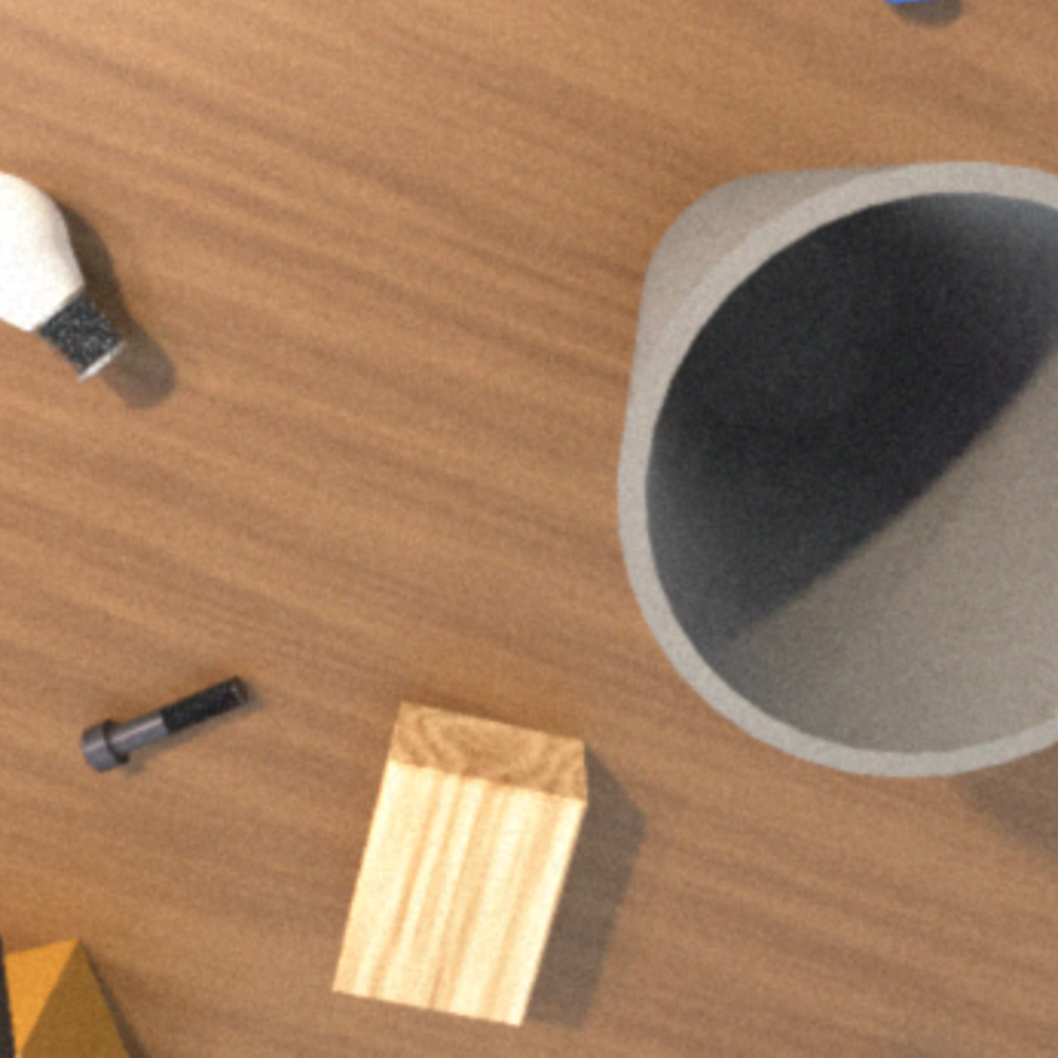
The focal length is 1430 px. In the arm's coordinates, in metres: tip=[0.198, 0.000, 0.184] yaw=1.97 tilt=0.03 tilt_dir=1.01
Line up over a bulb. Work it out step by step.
Bulb: at (16, 264)
Going straight down, the gripper lands at: (542, 383)
Gap right in the image ≈ -0.084 m
Gap up in the image ≈ 0.025 m
Image right, in the arm's axes = (cos(yaw), sin(yaw)) = (cos(1.97), sin(1.97)) = (-0.389, 0.921)
Image up, in the arm's axes = (-sin(yaw), cos(yaw)) = (-0.921, -0.389)
Move = gap right · image right + gap up · image up = -0.084 · (-0.389, 0.921) + 0.025 · (-0.921, -0.389) = (0.010, -0.087) m
New position = tip + move = (0.198, 0.000) + (0.010, -0.087) = (0.208, -0.087) m
Length of the move = √(0.010² + (-0.087)²) = 0.088 m
Already lined up (within 0.02 m)? 0.088 ≥ 0.02, so no
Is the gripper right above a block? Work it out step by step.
Block: at (463, 863)
Going straight down, the gripper lands at: (542, 383)
Gap right in the image ≈ -0.015 m
Gap up in the image ≈ -0.084 m
Image right, in the arm's axes = (cos(yaw), sin(yaw)) = (cos(1.97), sin(1.97)) = (-0.389, 0.921)
Image up, in the arm's axes = (-sin(yaw), cos(yaw)) = (-0.921, -0.389)
Move = gap right · image right + gap up · image up = -0.015 · (-0.389, 0.921) + (-0.084) · (-0.921, -0.389) = (0.083, 0.019) m
New position = tip + move = (0.198, 0.000) + (0.083, 0.019) = (0.281, 0.019) m
Length of the move = √(0.083² + 0.019²) = 0.085 m
Lined up (within 0.02 m)? 0.085 ≥ 0.02, so no
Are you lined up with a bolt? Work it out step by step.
Bolt: at (160, 723)
Going straight down, the gripper lands at: (542, 383)
Gap right in the image ≈ -0.072 m
Gap up in the image ≈ -0.063 m
Image right, in the arm's axes = (cos(yaw), sin(yaw)) = (cos(1.97), sin(1.97)) = (-0.389, 0.921)
Image up, in the arm's axes = (-sin(yaw), cos(yaw)) = (-0.921, -0.389)
Move = gap right · image right + gap up · image up = -0.072 · (-0.389, 0.921) + (-0.063) · (-0.921, -0.389) = (0.086, -0.042) m
New position = tip + move = (0.198, 0.000) + (0.086, -0.042) = (0.284, -0.042) m
Length of the move = √(0.086² + (-0.042)²) = 0.096 m
Lined up (within 0.02 m)? 0.096 ≥ 0.02, so no
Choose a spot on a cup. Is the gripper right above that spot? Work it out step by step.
Cup: at (924, 460)
Going straight down, the gripper lands at: (542, 383)
Gap right in the image ≈ 0.061 m
Gap up in the image ≈ -0.003 m
Image right, in the arm's axes = (cos(yaw), sin(yaw)) = (cos(1.97), sin(1.97)) = (-0.389, 0.921)
Image up, in the arm's axes = (-sin(yaw), cos(yaw)) = (-0.921, -0.389)
Move = gap right · image right + gap up · image up = 0.061 · (-0.389, 0.921) + (-0.003) · (-0.921, -0.389) = (-0.021, 0.057) m
New position = tip + move = (0.198, 0.000) + (-0.021, 0.057) = (0.177, 0.057) m
Length of the move = √((-0.021)² + 0.057²) = 0.061 m
Lined up (within 0.02 m)? 0.061 ≥ 0.02, so no
